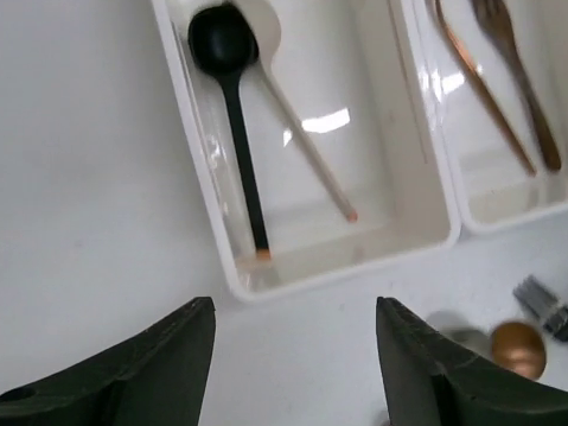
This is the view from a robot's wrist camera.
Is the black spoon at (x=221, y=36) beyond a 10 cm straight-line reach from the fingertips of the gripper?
yes
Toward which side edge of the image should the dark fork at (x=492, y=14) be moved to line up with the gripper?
left
